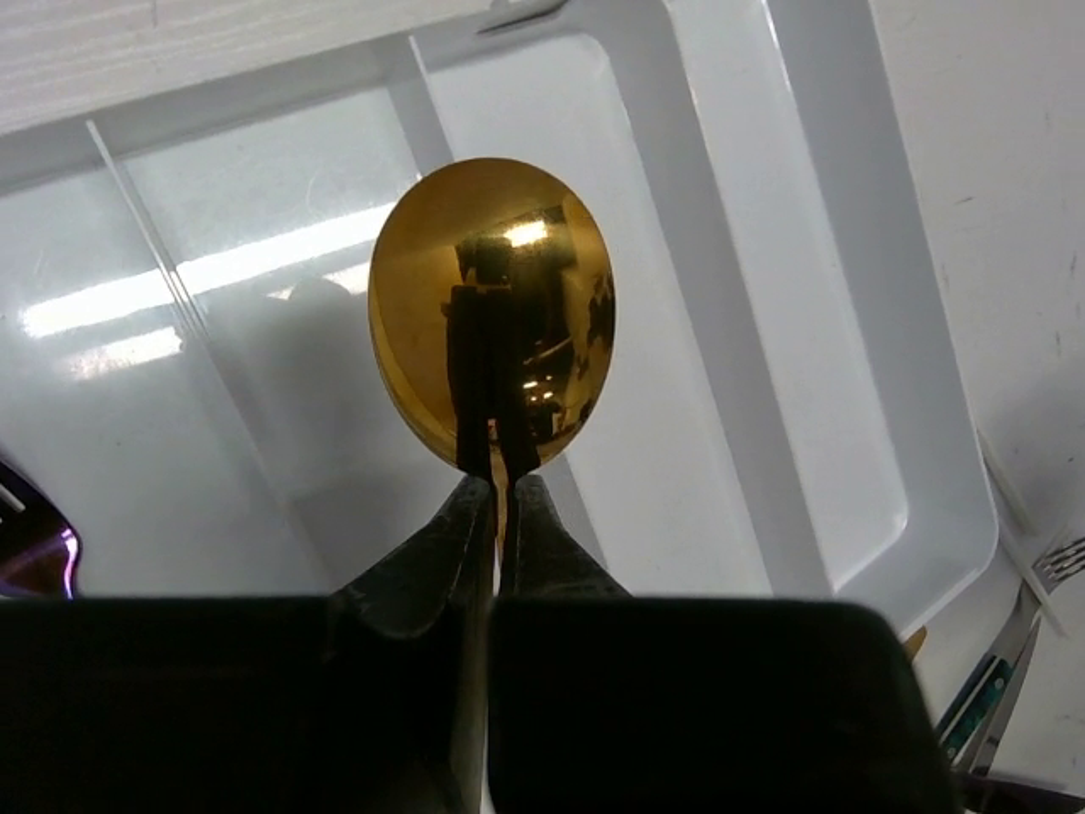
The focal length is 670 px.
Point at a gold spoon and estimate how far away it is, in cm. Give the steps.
Pixel: (492, 284)
Endpoints: (390, 215), (593, 408)
Apparent size = √((593 − 390)² + (408 − 215)²) = 280 px
Real size ≈ 4.9 cm
Depth = focal length × real size / apparent size = 670 × 4.9 / 280 = 11.7 cm
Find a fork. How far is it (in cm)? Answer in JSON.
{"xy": [39, 543], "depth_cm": 17.4}
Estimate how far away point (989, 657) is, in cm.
36.4
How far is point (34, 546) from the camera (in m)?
0.173
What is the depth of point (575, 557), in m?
0.095
